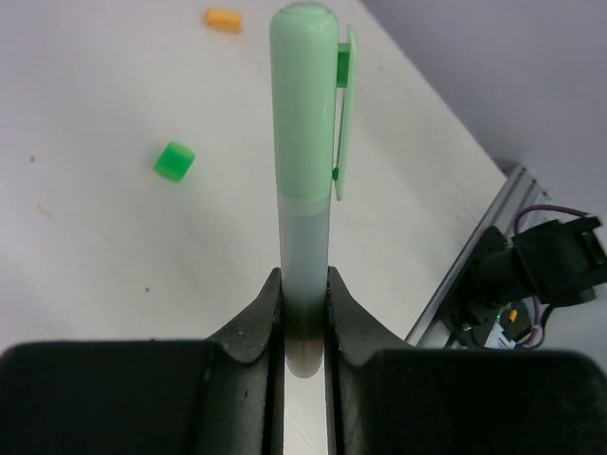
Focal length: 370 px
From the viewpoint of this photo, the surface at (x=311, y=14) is 2.8in away.
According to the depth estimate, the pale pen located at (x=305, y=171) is 3.4in from the camera.
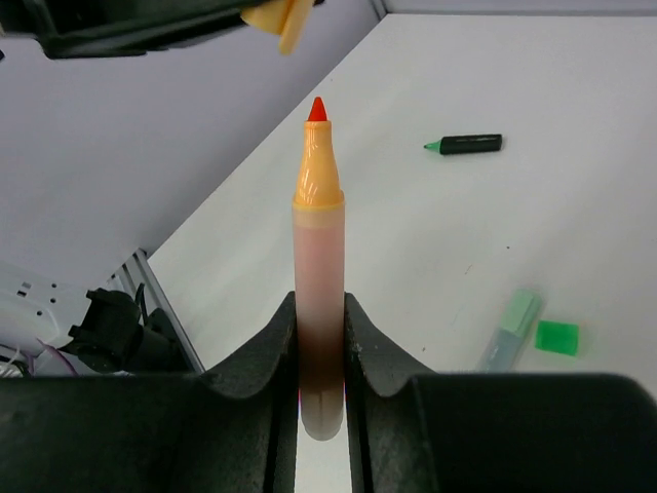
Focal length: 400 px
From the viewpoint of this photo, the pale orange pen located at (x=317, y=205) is 4.0in away.
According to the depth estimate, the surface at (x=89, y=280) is 30.8in from the camera.
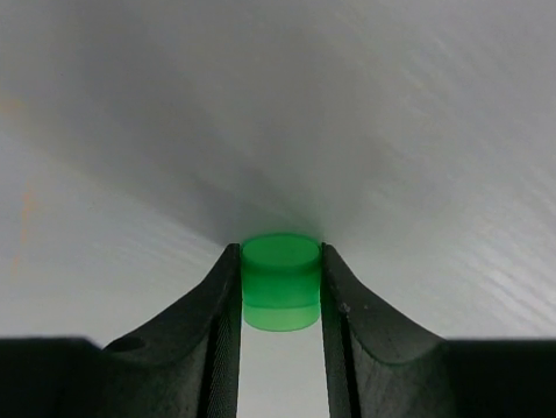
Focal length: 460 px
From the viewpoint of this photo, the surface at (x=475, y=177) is 5.4in away.
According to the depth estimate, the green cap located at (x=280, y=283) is 5.4in from the camera.
